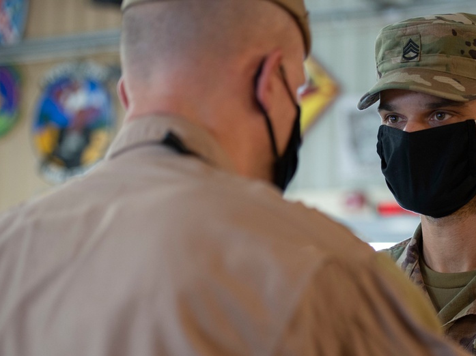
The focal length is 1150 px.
<question>If you measured from the camera, would the black face mask on tan-shirted man near (292, 146) or the camouflage patrol cap near (444, 57) be closer? Return JSON.</question>
<answer>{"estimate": "black face mask on tan-shirted man"}</answer>
